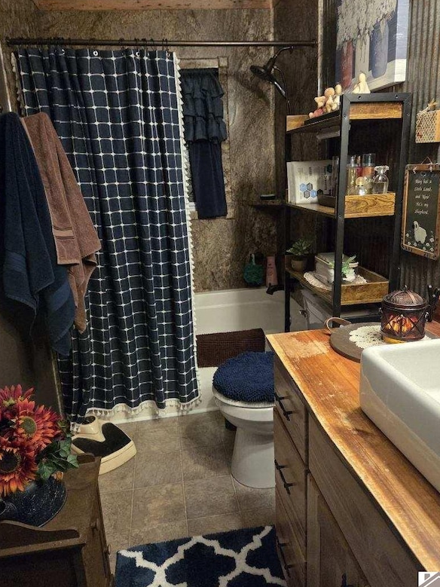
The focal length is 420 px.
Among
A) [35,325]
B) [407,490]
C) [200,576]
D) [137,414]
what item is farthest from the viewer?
[137,414]

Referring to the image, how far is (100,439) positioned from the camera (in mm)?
2241

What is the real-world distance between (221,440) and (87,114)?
1.79 meters

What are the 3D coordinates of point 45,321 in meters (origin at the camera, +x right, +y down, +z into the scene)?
(-0.73, 0.12, 1.78)

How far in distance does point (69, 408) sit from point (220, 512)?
106 cm

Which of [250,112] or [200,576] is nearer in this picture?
[200,576]

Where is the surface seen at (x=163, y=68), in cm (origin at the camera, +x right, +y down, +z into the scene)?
(-27, -108, 200)

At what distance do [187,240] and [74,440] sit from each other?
1195 mm

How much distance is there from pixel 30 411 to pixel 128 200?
1.30 m

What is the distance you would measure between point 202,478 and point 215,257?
1.86m

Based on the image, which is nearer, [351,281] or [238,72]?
[351,281]

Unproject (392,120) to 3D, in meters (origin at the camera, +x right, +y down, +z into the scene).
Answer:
(0.66, -0.66, 1.61)

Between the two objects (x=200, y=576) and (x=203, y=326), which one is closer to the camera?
(x=200, y=576)

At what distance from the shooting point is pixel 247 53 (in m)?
3.11

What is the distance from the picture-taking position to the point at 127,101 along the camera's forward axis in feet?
6.64

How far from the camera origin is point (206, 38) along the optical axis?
9.99 ft

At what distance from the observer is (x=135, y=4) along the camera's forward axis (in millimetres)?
2907

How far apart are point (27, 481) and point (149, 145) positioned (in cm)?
158

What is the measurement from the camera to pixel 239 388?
1.83m

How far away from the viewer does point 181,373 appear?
7.92 ft

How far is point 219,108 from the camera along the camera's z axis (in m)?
3.06

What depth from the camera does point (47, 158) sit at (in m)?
1.73

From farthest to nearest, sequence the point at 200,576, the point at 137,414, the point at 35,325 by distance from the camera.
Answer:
the point at 137,414 → the point at 35,325 → the point at 200,576
